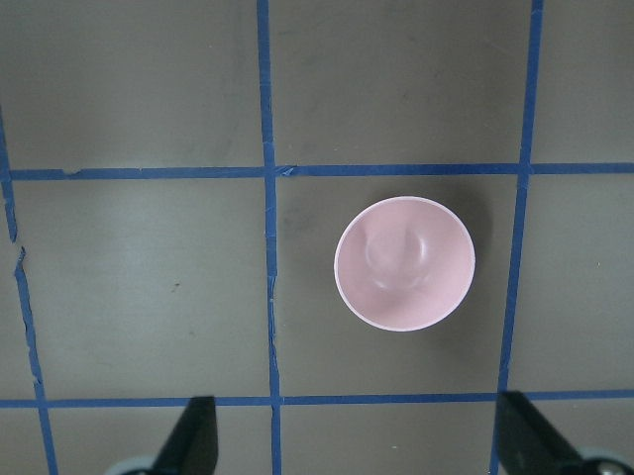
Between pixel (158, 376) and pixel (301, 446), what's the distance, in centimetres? Approximately 16.7cm
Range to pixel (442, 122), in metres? Approximately 0.411m
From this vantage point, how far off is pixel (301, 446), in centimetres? Approximately 48.9cm
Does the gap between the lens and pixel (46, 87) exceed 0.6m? No
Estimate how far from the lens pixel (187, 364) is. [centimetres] Approximately 46.4cm
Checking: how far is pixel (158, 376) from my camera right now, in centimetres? Approximately 46.7cm
